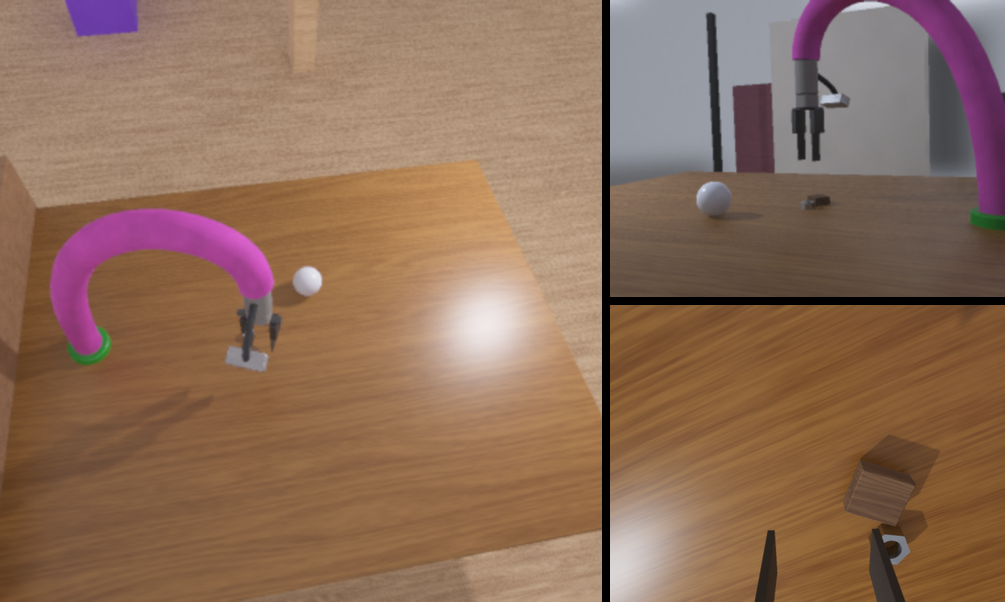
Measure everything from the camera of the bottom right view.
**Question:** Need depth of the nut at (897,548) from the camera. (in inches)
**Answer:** Approximately 10 in.

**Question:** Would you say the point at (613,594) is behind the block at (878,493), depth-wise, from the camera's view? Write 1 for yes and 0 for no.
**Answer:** 1

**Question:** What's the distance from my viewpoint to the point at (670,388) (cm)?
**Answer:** The camera is 21 cm from the point at (670,388).

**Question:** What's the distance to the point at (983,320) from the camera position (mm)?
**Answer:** About 194 mm from the camera.

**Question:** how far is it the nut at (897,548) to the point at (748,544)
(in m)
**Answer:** Approximately 0.12 m.

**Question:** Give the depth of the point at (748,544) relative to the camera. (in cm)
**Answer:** Maybe 25 cm.

